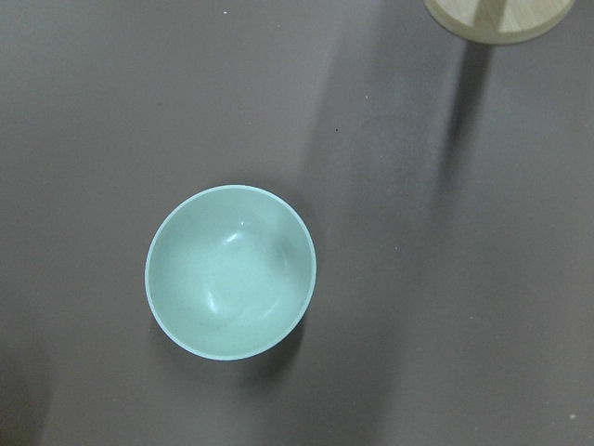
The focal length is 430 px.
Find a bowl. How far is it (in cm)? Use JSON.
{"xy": [229, 271], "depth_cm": 37.9}
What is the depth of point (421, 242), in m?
0.369
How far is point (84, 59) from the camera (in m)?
0.460
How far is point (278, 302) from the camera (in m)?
0.364
